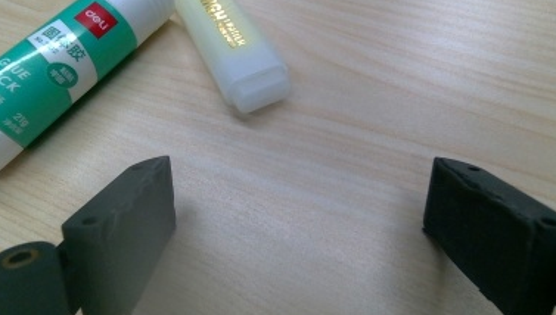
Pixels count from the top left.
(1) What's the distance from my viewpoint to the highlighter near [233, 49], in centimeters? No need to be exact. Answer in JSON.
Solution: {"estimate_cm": 12}
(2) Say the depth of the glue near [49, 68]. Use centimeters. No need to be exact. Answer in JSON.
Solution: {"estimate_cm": 10}
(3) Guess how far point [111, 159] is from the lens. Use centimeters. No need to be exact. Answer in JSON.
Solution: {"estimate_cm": 11}
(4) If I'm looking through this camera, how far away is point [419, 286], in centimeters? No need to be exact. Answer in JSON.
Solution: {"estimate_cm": 9}
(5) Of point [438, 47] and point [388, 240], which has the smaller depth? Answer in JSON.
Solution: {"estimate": "point [388, 240]"}
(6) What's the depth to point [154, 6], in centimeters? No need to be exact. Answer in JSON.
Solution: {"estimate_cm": 13}
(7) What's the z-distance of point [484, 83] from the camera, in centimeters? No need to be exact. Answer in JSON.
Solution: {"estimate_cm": 13}
